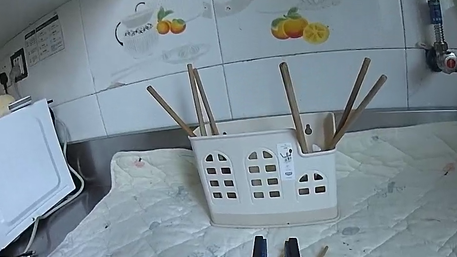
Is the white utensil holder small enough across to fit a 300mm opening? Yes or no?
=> yes
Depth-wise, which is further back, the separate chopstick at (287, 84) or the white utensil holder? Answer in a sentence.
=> The white utensil holder sits farther back.
